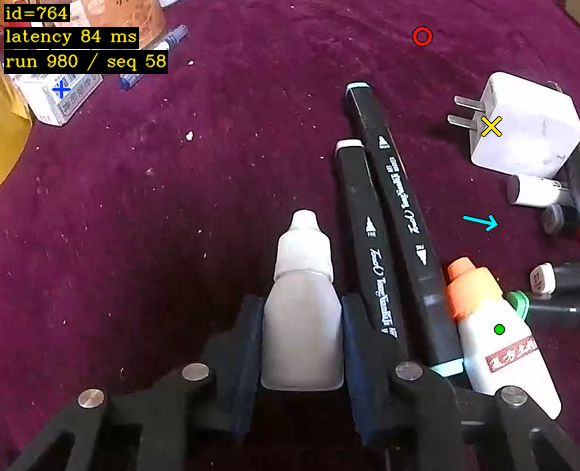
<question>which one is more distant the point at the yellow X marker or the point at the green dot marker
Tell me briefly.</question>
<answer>The point at the yellow X marker.</answer>
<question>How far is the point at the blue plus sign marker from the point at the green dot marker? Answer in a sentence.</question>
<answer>They're about 254 mm apart.</answer>
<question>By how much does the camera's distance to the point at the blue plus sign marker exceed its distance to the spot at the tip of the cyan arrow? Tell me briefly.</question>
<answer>Close to 29 mm.</answer>
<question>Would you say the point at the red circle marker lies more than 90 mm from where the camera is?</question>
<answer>yes</answer>
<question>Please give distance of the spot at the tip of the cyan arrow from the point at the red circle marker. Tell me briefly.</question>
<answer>~156 mm</answer>
